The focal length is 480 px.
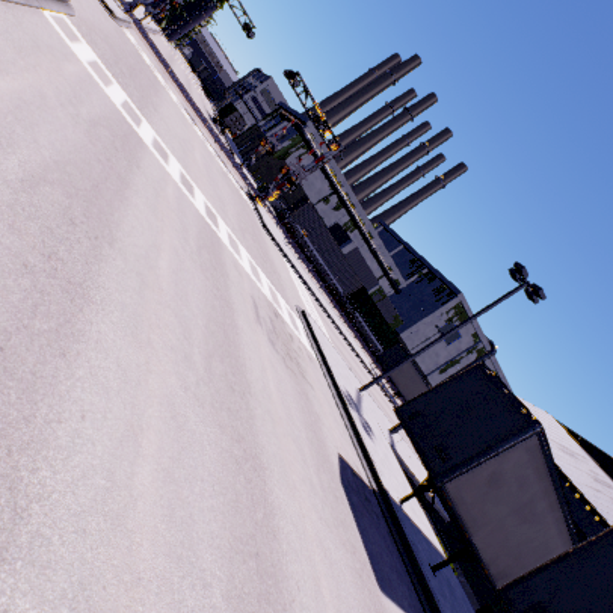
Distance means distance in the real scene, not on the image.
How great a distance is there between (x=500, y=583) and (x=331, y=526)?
846 centimetres

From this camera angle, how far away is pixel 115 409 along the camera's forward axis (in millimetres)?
4949

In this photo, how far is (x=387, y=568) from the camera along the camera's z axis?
10834 mm

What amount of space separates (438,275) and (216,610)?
73265 millimetres

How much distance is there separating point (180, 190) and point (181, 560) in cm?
1197

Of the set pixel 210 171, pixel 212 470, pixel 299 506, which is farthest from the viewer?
pixel 210 171

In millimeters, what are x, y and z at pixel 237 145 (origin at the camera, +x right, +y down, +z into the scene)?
(-11328, -26700, 77389)

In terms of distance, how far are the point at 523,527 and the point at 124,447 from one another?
12.4m

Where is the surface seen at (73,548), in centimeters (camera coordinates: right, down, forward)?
(-164, 168, 354)

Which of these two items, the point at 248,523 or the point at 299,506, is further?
the point at 299,506

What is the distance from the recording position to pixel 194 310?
907 cm

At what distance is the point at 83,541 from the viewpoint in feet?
12.0

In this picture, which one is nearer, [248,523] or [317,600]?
[248,523]

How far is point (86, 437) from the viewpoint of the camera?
432cm

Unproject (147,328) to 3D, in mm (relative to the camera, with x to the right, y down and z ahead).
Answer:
(-2215, 270, 6738)

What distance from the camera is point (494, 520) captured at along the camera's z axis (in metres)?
13.0

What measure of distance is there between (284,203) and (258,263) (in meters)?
45.2

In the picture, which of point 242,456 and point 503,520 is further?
point 503,520

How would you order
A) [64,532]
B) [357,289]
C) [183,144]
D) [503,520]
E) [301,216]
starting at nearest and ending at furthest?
1. [64,532]
2. [503,520]
3. [183,144]
4. [301,216]
5. [357,289]

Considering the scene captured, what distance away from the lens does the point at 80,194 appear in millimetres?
7330

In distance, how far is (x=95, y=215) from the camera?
7396mm

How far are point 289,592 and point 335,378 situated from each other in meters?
13.2

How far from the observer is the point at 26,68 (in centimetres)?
837
